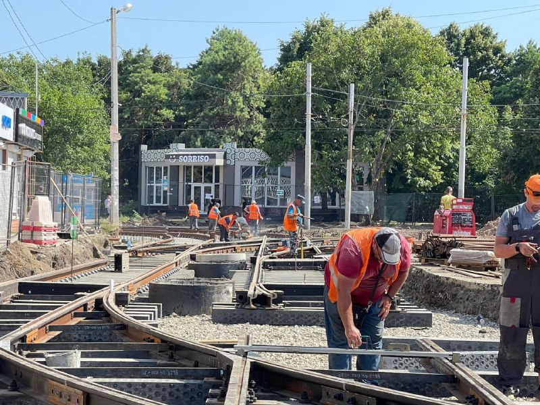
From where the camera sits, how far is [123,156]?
238ft

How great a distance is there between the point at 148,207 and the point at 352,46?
23.1 m

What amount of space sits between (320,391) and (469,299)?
746 cm

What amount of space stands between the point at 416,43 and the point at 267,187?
16292mm

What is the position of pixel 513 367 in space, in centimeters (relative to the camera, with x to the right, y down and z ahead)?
(198, 134, 629)

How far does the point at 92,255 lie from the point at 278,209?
3365 cm

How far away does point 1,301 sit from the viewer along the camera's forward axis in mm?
10383

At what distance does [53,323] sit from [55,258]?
10.1 meters

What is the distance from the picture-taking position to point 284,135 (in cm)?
4822

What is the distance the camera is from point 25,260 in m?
15.8

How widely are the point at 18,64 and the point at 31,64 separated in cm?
174

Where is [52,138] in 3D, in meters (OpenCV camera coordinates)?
(-14.50, -4.26, 51.56)

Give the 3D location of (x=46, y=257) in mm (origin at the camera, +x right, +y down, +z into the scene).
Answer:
(-5083, 1250, 17531)

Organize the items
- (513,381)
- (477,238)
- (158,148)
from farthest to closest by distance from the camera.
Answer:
(158,148)
(477,238)
(513,381)

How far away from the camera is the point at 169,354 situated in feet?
21.7

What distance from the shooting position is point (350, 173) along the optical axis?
38781 mm

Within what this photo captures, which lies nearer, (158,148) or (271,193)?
(271,193)

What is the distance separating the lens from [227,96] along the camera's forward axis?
64.5 m

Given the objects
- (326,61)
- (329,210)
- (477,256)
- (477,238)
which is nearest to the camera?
(477,256)

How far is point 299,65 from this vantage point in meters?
48.0

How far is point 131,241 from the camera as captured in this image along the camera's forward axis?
1249 inches

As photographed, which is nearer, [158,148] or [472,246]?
[472,246]

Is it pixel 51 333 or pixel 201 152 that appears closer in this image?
pixel 51 333
